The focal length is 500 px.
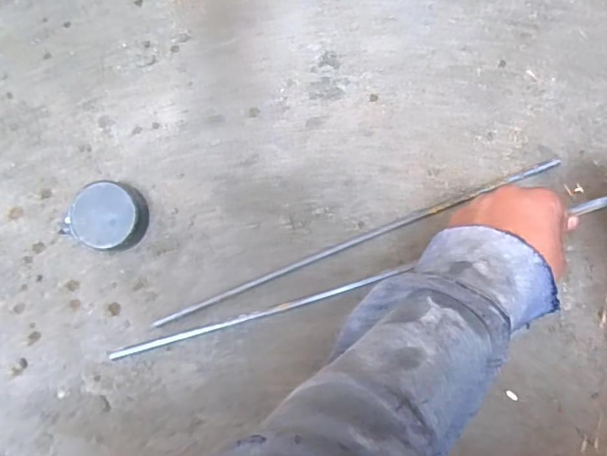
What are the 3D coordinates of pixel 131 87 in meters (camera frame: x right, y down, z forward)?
(-0.167, -0.136, 0.490)

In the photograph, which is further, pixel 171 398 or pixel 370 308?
pixel 171 398

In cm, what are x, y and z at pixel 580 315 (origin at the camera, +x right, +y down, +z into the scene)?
(25.1, 7.9, 45.4)

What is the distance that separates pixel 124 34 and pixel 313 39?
18.7 centimetres

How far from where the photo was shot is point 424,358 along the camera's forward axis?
0.267 metres

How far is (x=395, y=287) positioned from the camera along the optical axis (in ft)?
1.034

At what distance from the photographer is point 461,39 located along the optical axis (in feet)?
1.517

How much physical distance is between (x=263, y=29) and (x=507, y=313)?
1.113 ft

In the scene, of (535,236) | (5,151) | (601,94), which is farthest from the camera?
(5,151)

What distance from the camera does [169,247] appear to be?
0.488 m

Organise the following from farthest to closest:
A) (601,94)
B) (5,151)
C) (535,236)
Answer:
(5,151) > (601,94) > (535,236)

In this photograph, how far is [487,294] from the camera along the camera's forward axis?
0.958 feet

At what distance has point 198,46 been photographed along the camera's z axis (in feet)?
1.600

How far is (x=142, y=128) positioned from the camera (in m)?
0.488

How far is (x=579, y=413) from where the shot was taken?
0.446m

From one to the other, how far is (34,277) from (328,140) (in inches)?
12.67

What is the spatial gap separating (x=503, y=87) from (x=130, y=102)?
1.162ft

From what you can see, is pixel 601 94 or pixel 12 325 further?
pixel 12 325

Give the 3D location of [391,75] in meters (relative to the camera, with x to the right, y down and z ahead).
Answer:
(0.082, -0.142, 0.467)

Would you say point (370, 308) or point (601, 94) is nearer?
point (370, 308)

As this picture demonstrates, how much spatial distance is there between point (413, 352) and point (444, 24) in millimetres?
327

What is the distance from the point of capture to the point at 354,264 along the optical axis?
1.549 feet

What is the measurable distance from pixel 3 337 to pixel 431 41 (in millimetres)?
509
